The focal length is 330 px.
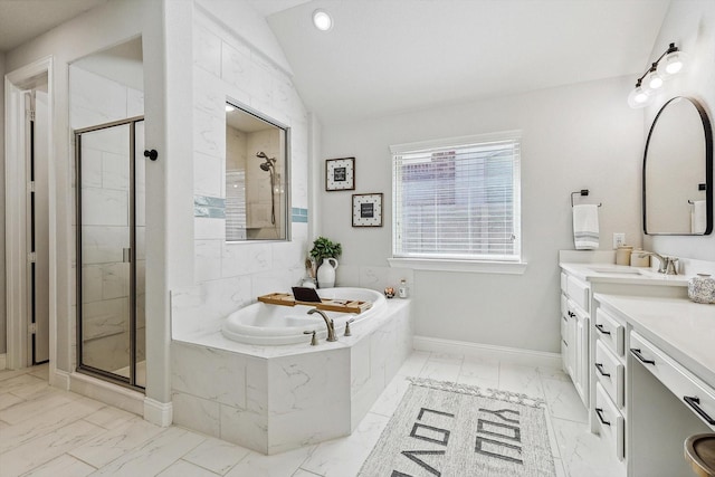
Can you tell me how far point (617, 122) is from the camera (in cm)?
258

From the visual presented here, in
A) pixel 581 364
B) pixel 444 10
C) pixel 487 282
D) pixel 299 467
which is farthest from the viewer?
pixel 487 282

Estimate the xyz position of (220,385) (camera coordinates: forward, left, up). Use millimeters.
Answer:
(1882, 787, -848)

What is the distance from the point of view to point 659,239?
2.25m

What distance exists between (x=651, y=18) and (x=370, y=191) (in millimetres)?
2441

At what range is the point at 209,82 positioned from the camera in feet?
7.52

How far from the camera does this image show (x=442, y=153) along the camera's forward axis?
3170 mm

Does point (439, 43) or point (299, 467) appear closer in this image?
point (299, 467)

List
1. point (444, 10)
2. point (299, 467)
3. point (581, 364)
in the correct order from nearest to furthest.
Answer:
point (299, 467)
point (581, 364)
point (444, 10)

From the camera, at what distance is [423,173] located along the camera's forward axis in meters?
3.25

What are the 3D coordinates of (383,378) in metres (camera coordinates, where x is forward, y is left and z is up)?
(2.42, -0.19, -1.03)

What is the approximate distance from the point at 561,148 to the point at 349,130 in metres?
1.99

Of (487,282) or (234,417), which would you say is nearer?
(234,417)

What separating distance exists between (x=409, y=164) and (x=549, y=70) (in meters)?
1.37

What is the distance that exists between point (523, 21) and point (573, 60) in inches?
20.9

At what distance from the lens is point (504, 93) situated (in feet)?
9.48

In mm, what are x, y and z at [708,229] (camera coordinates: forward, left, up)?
(1750, -1880, 48)

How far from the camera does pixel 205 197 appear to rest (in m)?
2.26

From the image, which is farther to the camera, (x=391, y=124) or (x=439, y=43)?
(x=391, y=124)

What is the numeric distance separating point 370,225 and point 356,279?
1.97 feet

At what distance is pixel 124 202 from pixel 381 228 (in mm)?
2208

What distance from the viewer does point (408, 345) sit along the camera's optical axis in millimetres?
3086

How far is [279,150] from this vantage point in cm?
316
